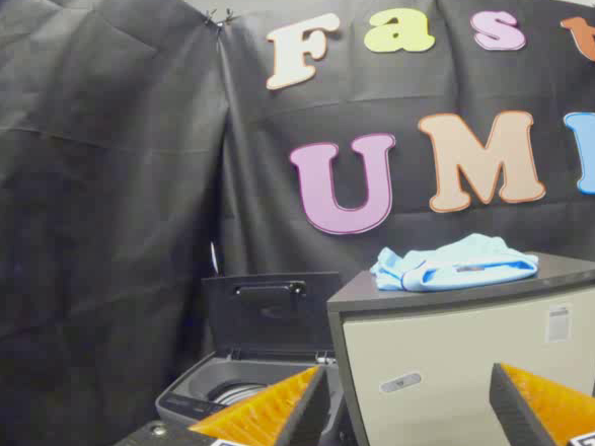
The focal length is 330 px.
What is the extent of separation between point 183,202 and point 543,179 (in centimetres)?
99.9

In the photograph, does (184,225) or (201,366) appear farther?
(184,225)

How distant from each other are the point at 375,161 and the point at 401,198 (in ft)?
0.445

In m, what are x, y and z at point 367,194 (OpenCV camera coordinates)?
(0.187, -0.090, 0.884)

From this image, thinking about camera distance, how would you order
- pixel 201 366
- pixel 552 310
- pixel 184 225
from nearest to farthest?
pixel 552 310, pixel 201 366, pixel 184 225

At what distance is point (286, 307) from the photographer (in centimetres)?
70.8

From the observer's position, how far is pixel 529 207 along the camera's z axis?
736 millimetres

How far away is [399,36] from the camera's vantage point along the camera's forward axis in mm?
877

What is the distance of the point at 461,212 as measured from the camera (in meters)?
0.797

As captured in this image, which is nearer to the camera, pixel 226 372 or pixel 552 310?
pixel 552 310

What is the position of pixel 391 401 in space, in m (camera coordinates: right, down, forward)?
(0.110, 0.285, 0.386)

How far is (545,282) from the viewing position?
0.313 m

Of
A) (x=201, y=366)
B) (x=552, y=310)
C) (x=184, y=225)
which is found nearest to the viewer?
(x=552, y=310)

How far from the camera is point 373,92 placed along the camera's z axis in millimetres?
890

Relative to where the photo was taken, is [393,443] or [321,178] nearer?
[393,443]

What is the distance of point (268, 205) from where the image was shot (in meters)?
0.984

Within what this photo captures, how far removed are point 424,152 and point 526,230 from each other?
1.245ft

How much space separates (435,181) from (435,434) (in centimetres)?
69.4

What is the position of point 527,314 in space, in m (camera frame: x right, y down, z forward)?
(0.277, 0.134, 0.324)

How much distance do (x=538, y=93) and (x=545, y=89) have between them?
0.037 meters

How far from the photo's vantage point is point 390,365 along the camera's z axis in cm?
38.5

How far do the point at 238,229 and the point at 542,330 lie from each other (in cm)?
83.8

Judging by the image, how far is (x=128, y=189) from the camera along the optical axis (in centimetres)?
73.2
